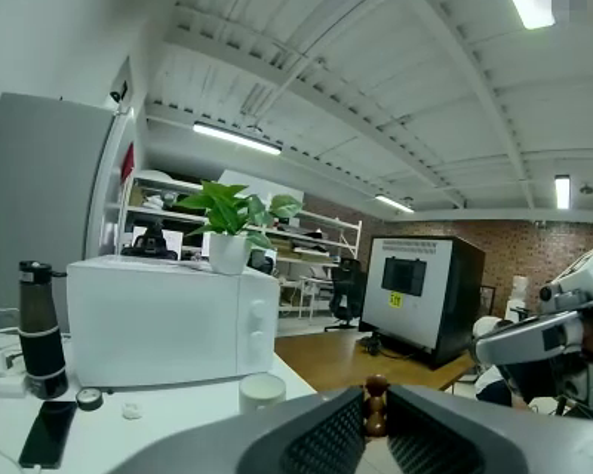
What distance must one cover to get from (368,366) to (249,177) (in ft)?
14.591

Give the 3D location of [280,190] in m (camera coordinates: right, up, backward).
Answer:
(-0.334, 0.968, -4.831)

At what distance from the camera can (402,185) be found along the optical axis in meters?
4.130

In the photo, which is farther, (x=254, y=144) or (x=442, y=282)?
(x=254, y=144)

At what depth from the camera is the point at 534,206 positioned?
2582 mm

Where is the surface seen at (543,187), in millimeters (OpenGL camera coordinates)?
(3723, 1052, -2194)

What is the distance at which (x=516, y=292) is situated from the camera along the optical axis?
2.366 metres

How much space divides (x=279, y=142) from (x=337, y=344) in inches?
145.64

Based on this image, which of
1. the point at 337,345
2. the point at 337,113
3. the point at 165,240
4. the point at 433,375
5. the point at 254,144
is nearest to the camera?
the point at 433,375

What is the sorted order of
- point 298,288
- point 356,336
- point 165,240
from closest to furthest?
1. point 356,336
2. point 165,240
3. point 298,288

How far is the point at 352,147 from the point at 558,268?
13.100ft

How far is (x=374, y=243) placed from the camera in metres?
0.962

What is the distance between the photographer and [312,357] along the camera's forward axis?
69.8 cm

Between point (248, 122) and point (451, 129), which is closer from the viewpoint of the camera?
point (451, 129)

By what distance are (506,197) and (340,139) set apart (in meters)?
3.135

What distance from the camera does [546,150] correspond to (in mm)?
1621

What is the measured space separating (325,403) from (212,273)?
0.459 m

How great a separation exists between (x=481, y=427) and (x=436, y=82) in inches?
99.26

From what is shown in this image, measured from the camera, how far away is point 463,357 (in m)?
0.660

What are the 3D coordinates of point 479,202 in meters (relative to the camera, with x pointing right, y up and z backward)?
(3.543, 0.880, -3.533)

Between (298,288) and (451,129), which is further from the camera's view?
(298,288)

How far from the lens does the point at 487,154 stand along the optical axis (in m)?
2.268

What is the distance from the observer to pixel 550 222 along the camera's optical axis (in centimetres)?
228.3
